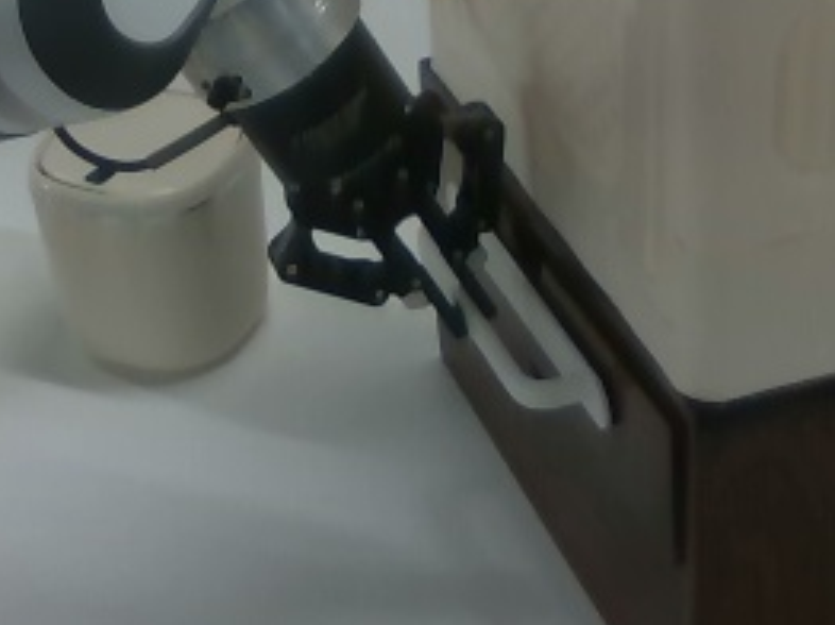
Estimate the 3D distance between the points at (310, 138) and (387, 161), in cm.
5.6
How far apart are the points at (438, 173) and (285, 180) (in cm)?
7.6
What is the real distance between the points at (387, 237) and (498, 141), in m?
0.069
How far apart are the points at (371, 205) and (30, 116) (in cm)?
19.9
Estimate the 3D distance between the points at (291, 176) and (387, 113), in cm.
5.3
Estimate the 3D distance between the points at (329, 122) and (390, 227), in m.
0.078
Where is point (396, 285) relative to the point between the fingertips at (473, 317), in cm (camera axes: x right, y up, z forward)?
-4.1, 1.6, -2.5
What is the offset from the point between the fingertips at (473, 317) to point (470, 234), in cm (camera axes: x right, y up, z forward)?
-0.6, 4.1, -3.0
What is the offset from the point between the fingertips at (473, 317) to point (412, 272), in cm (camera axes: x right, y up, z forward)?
-3.4, 2.3, -3.3
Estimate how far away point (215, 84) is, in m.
0.852
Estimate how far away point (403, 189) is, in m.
0.906
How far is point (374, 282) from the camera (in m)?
0.935
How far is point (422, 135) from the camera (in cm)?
90.5
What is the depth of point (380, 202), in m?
0.916
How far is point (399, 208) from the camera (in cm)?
92.0
